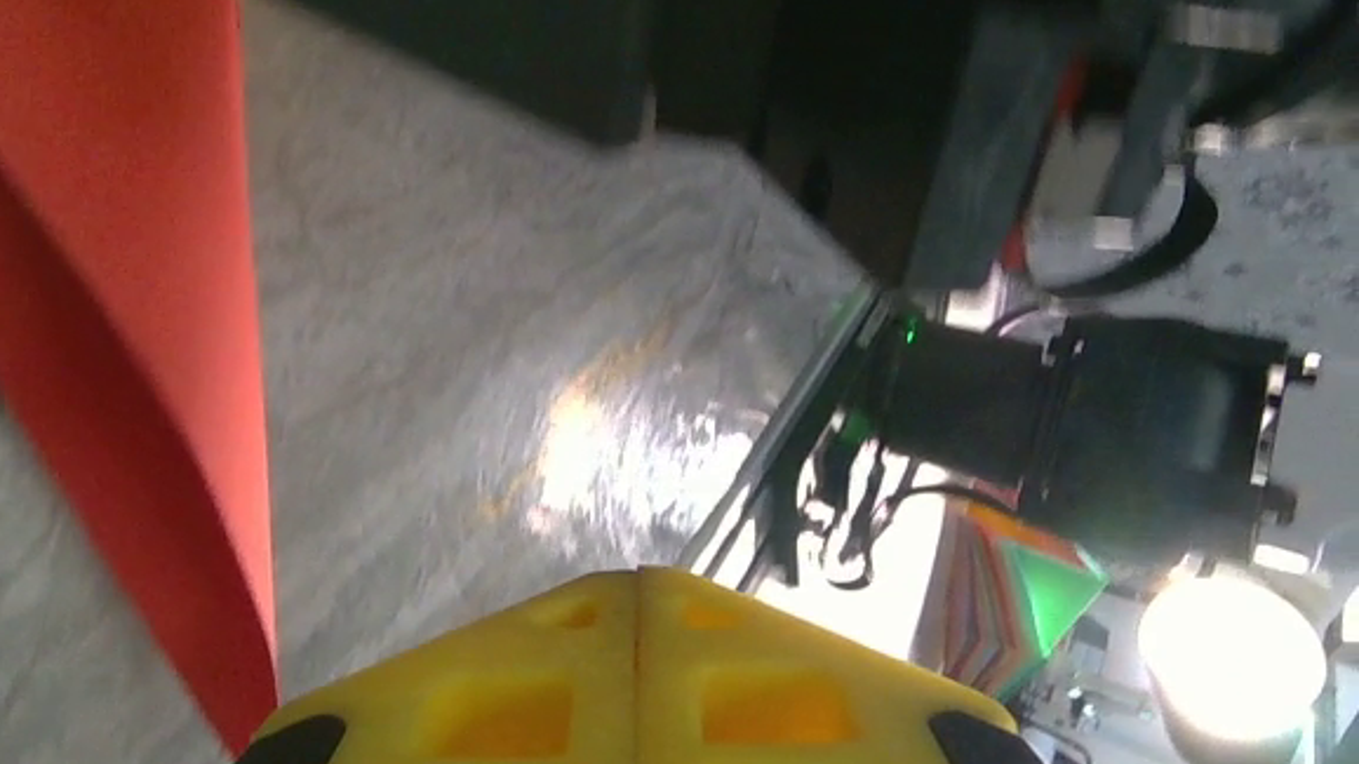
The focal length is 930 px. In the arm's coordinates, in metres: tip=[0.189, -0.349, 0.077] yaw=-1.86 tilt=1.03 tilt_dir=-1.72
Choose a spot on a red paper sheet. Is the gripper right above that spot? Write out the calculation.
Red paper sheet: pixel (50, 132)
Where the gripper would land: (238, 457)
Offset right in the picture ≈ -0.016 m
Offset up in the picture ≈ 0.046 m
Picture right, in the arm's axes = (cos(yaw), sin(yaw)) = (cos(-1.86), sin(-1.86)) = (-0.285, -0.958)
Picture up, in the arm's axes = (-sin(yaw), cos(yaw)) = (0.958, -0.285)
Move = offset right × picture right + offset up × picture up = -0.016 × (-0.285, -0.958) + 0.046 × (0.958, -0.285) = (0.049, 0.002) m
Goal = tip + move = (0.189, -0.349) + (0.049, 0.002) = (0.238, -0.347) m
Length of the move = √(0.049² + 0.002²) = 0.049 m
Lined up (within 0.02 m)? 0.049 ≥ 0.02, so no
